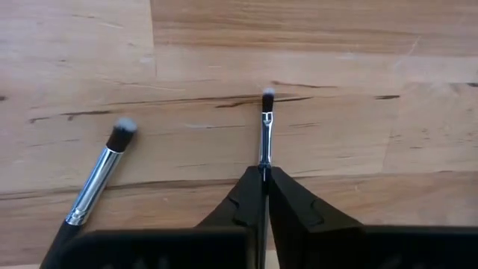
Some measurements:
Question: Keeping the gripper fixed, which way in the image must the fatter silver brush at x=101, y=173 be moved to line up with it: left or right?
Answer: right

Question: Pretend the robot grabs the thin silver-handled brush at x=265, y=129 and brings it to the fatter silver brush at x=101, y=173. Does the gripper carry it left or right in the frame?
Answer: left

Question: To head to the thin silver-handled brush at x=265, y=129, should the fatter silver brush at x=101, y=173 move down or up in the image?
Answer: up

